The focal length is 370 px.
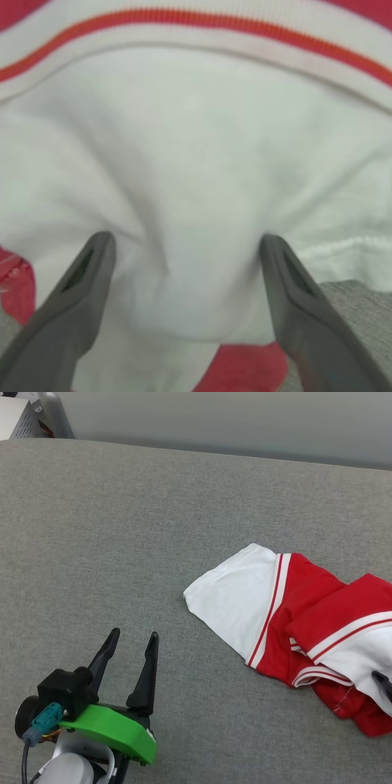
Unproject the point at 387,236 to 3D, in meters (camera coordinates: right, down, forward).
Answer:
(0.058, 0.012, 0.114)

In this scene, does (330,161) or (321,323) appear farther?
(330,161)

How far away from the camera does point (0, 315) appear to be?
141 millimetres

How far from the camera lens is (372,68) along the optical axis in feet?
0.32

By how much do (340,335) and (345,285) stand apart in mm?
72

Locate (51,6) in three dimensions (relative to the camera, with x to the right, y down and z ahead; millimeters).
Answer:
(-35, -46, 89)

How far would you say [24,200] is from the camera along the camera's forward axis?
95 mm

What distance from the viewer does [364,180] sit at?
0.11 metres

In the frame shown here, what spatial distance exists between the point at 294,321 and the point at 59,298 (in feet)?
0.17

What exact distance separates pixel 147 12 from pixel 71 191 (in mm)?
48

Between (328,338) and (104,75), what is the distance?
7.5cm

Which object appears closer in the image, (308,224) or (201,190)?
(201,190)

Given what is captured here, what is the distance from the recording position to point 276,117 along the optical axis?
0.308 feet

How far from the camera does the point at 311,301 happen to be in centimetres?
8.2

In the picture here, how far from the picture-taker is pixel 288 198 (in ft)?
0.34

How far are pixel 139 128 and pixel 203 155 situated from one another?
1.7 centimetres

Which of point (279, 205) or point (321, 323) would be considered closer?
point (321, 323)

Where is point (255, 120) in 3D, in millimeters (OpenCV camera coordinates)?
(15, -18, 92)

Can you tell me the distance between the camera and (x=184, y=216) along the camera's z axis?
0.300ft

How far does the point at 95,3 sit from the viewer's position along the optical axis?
87 millimetres
